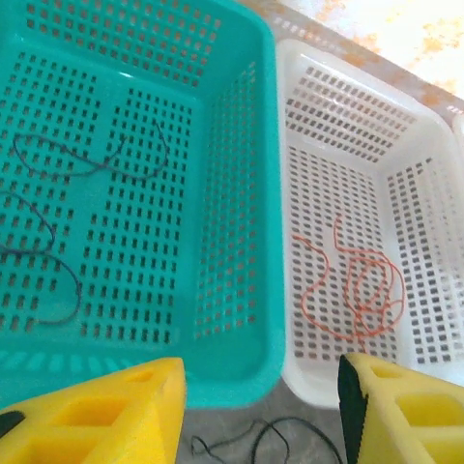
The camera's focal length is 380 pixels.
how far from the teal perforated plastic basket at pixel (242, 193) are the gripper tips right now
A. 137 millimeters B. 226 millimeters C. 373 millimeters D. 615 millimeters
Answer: B
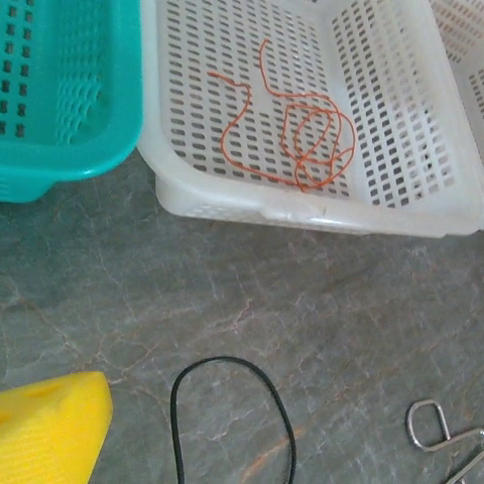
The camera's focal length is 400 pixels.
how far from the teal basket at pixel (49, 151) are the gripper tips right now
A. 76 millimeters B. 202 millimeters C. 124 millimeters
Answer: C
